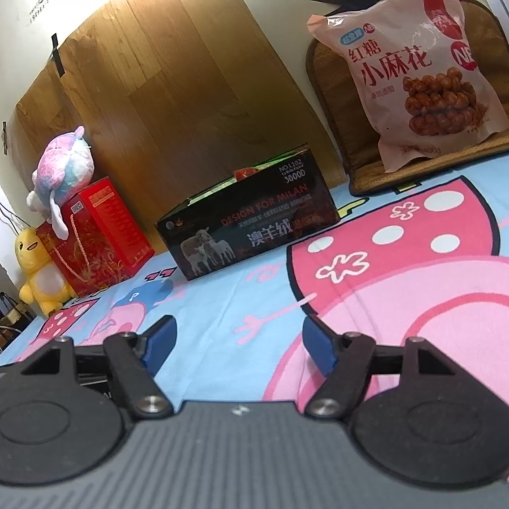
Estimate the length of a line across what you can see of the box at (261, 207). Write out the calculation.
Physical size ~ 18.5 cm
Opposite edges: (166, 246), (325, 182)
Size in pixels = sqrt((325 - 166)**2 + (246 - 182)**2) = 171 px
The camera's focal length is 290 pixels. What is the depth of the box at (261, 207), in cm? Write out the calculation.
Distance from the camera = focal length * physical size / size in pixels = 290 * 18.5 / 171 = 31.4 cm
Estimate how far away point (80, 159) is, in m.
0.462
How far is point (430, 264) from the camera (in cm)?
15.3
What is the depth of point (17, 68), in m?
0.450
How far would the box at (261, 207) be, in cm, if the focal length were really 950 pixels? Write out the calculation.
Distance from the camera = focal length * physical size / size in pixels = 950 * 18.5 / 171 = 102.8 cm
